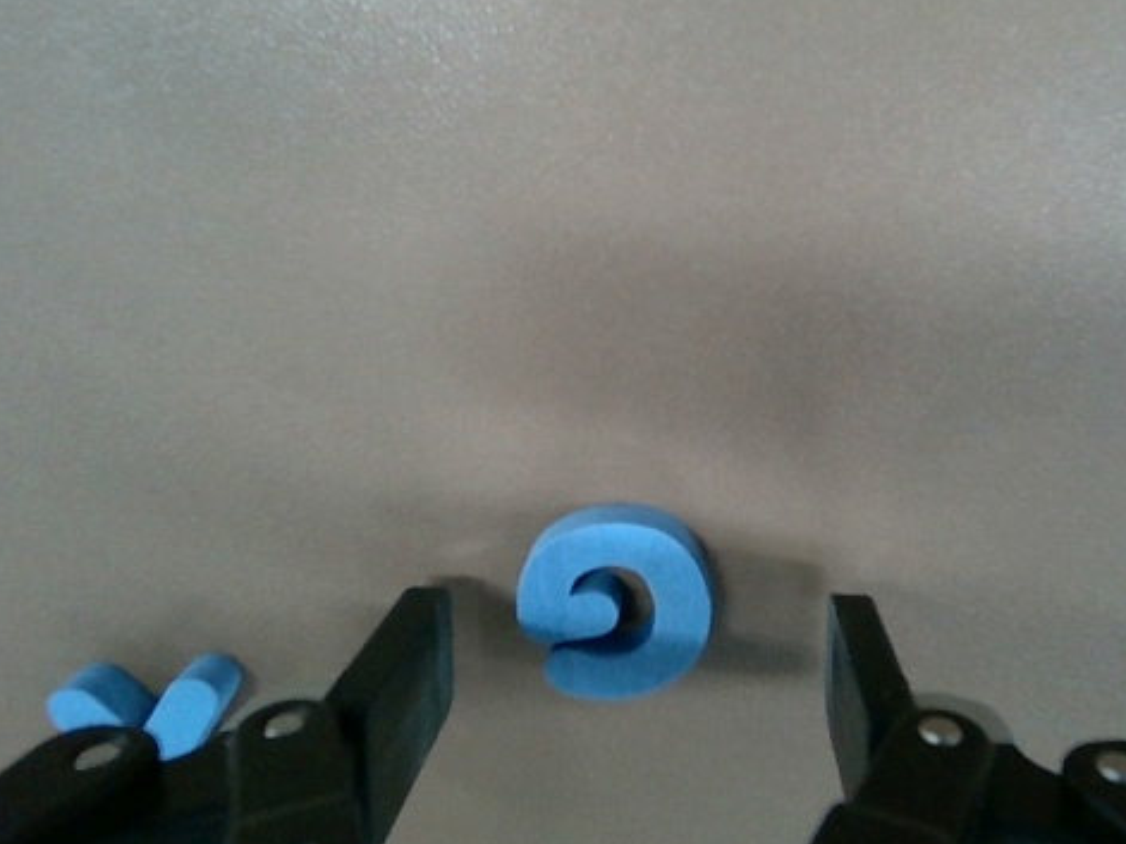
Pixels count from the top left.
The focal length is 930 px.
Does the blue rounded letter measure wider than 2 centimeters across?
yes
